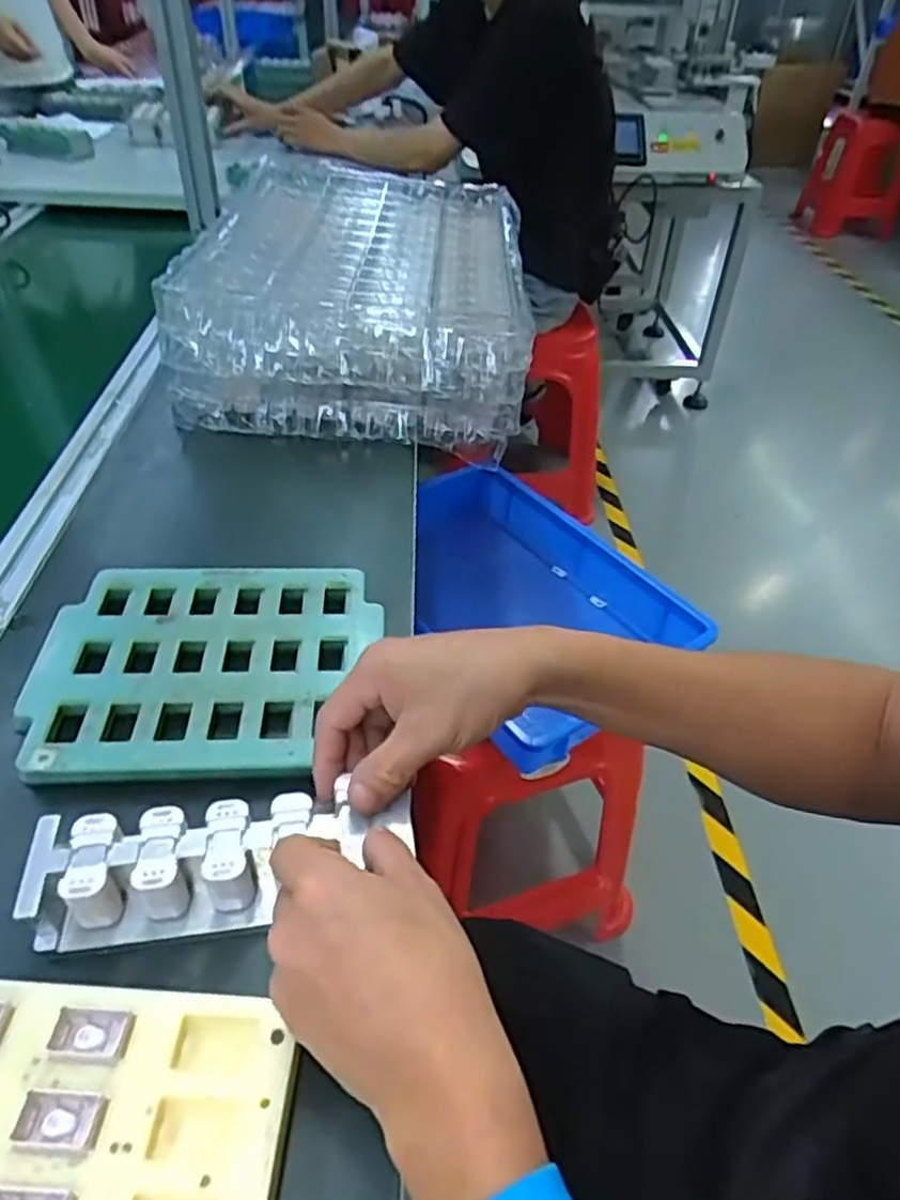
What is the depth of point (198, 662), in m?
0.488
